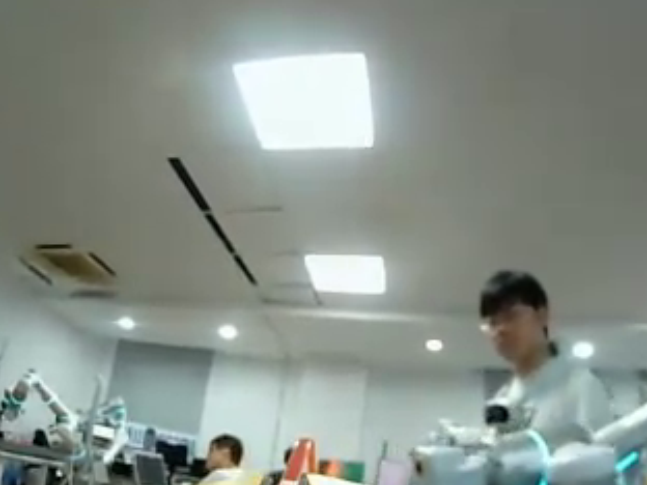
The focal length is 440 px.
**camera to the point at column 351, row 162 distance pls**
It's roughly 2437 millimetres from the lens.

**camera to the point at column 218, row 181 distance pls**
It's roughly 2677 millimetres from the lens.

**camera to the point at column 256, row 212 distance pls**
It's roughly 2956 millimetres from the lens.

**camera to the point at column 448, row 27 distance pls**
It's roughly 1611 millimetres from the lens.

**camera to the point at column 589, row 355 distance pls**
It's roughly 4547 millimetres from the lens.

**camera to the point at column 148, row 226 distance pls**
It's roughly 3194 millimetres from the lens.

